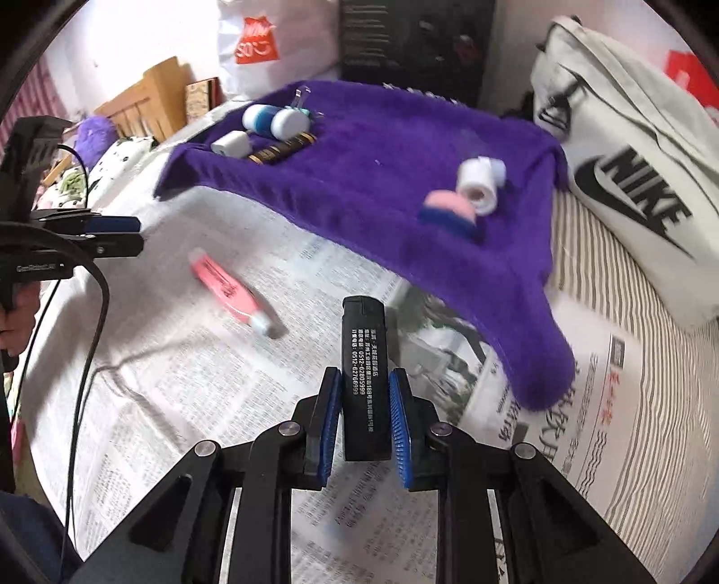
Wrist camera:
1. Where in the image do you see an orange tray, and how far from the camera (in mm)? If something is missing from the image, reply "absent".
absent
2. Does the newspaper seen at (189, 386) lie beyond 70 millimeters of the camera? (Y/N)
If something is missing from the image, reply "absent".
Y
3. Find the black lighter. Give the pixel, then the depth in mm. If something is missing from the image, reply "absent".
(362, 377), 119 millimeters
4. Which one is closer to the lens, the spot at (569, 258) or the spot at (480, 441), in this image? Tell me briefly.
The spot at (480, 441), it seems.
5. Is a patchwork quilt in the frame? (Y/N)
N
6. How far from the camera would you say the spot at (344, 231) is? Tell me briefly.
About 157 millimeters from the camera.
